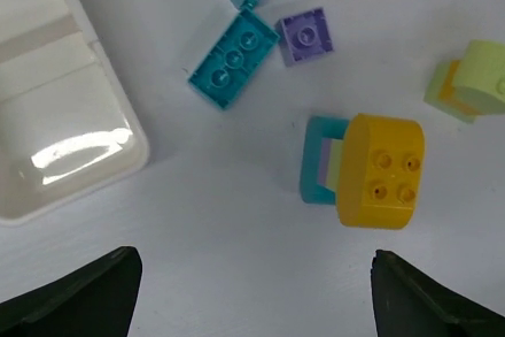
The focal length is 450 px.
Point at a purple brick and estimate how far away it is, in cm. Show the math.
Location: (305, 40)
Edge pixels: (280, 44), (328, 30)
Span in pixels = sqrt((328 - 280)^2 + (44 - 30)^2) = 50 px
True span ≈ 3.5 cm
Distance = focal length * true span / span in pixels = 450 * 3.5 / 50 = 31.5 cm
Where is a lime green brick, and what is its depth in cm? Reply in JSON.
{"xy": [497, 78], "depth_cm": 28.4}
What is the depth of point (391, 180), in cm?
23.6
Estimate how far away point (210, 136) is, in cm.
32.6
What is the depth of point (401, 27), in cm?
34.4
